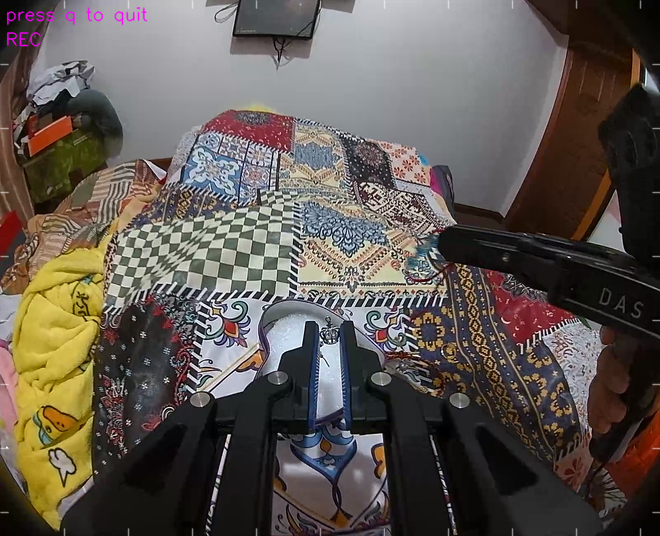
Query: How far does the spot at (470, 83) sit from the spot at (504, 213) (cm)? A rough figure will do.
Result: 125 cm
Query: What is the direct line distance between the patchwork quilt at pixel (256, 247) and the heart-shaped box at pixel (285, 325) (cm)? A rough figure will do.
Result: About 10 cm, straight-line.
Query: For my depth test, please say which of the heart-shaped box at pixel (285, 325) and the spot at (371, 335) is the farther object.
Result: It would be the spot at (371, 335).
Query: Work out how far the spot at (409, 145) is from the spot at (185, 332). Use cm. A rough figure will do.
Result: Around 163 cm.
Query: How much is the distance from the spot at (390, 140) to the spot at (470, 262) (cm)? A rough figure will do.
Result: About 153 cm, straight-line.
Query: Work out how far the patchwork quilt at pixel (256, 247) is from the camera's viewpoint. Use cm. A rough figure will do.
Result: 26 cm.
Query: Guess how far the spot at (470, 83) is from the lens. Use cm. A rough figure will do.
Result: Roughly 112 cm from the viewpoint.
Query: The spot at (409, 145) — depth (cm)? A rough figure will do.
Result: Its depth is about 144 cm.
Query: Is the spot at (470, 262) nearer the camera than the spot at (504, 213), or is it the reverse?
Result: The spot at (470, 262), by the look of it.
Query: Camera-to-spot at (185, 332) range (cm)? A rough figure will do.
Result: Roughly 19 cm.
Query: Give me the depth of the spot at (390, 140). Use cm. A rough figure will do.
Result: 141 cm.
